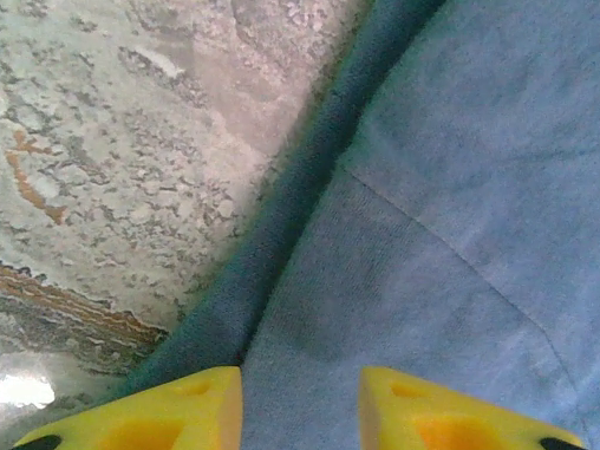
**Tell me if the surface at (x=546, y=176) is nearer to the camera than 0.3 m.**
Yep

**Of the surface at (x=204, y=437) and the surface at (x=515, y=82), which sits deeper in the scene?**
The surface at (x=515, y=82)

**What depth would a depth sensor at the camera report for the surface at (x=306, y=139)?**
~0.092 m

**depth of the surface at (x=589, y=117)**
~0.116 m

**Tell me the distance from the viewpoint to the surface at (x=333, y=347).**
~0.105 m

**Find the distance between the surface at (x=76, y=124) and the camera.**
~0.077 m

